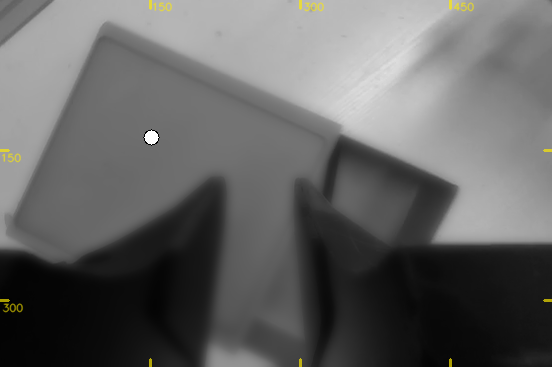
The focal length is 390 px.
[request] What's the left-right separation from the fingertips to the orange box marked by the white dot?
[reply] left: 8.4 cm
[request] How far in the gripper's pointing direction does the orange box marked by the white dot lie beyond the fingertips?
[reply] ~10.3 cm
